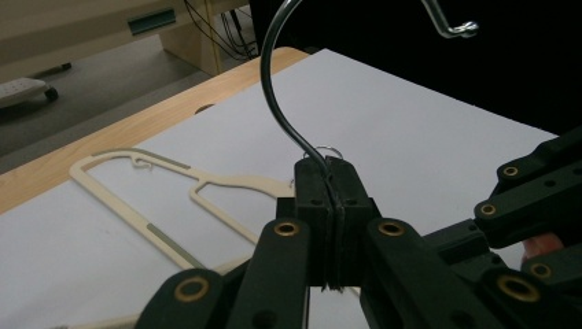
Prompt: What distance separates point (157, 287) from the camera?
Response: 241 mm

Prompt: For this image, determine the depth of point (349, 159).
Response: 344 mm

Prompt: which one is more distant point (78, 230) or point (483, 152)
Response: Point (483, 152)

